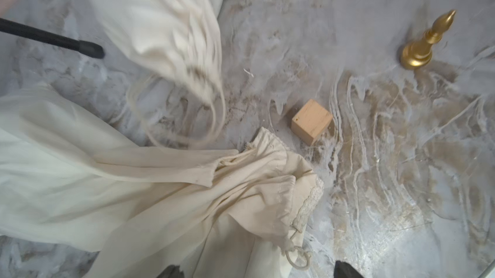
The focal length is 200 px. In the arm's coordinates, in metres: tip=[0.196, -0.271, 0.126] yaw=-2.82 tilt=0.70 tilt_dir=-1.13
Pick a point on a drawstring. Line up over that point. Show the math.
Drawstring: pixel (301, 252)
Spot straight below the gripper: (270, 238)
Error right in the picture: about 0.032 m
Error up in the picture: about -0.012 m
Picture right, in the arm's axes = (cos(yaw), sin(yaw)) = (cos(-2.82), sin(-2.82)) = (-0.949, -0.316)
Picture up, in the arm's axes = (-sin(yaw), cos(yaw)) = (0.316, -0.949)
Move = error right * picture right + error up * picture up = 0.032 * (-0.949, -0.316) + (-0.012) * (0.316, -0.949) = (-0.034, 0.001) m
New position = tip + move = (0.196, -0.271) + (-0.034, 0.001) = (0.162, -0.270) m
Distance to move = sqrt((-0.034)^2 + 0.001^2) = 0.034 m
Already lined up (within 0.02 m)? 0.034 >= 0.02, so no
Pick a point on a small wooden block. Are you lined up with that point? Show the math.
Small wooden block: pixel (311, 120)
Spot straight below the gripper: (270, 238)
Error right in the picture: about 0.046 m
Error up in the picture: about 0.110 m
Picture right, in the arm's axes = (cos(yaw), sin(yaw)) = (cos(-2.82), sin(-2.82)) = (-0.949, -0.316)
Picture up, in the arm's axes = (-sin(yaw), cos(yaw)) = (0.316, -0.949)
Move = error right * picture right + error up * picture up = 0.046 * (-0.949, -0.316) + 0.110 * (0.316, -0.949) = (-0.009, -0.119) m
New position = tip + move = (0.196, -0.271) + (-0.009, -0.119) = (0.187, -0.390) m
Distance to move = sqrt((-0.009)^2 + (-0.119)^2) = 0.119 m
Lined up (within 0.02 m)? 0.119 >= 0.02, so no
